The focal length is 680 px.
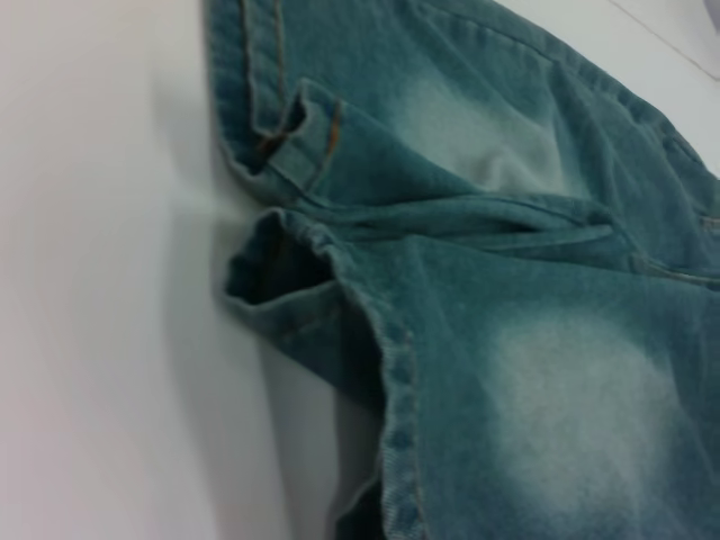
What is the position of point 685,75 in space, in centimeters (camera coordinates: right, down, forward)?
(34.0, -20.2, 70.7)

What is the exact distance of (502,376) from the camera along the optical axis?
0.893ft

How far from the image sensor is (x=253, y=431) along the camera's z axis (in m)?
0.20

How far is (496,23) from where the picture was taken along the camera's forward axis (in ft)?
1.31

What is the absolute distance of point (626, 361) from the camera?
0.35 metres

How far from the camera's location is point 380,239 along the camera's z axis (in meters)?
0.24

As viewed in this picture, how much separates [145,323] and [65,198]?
0.04m

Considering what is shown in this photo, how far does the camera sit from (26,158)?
183 millimetres

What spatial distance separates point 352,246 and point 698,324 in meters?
0.27

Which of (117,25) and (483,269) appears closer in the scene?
(117,25)

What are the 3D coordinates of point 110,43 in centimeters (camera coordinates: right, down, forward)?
(-7.6, -7.2, 21.6)

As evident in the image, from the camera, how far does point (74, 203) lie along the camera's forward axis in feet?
0.61

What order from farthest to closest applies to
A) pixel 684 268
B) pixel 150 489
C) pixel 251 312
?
pixel 684 268 → pixel 251 312 → pixel 150 489

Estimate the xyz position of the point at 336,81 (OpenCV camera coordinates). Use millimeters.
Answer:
(-7, -81, 288)

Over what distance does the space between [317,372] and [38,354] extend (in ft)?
0.28

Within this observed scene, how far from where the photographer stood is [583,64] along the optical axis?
464 mm

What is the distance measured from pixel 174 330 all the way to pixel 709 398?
34.1cm

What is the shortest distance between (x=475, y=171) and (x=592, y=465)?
0.14 meters

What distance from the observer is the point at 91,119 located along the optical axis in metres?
0.20

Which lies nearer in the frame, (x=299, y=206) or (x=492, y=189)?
(x=299, y=206)

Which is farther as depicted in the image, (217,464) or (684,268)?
(684,268)

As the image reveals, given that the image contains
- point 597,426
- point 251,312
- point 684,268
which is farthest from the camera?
point 684,268

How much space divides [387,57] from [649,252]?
9.10 inches
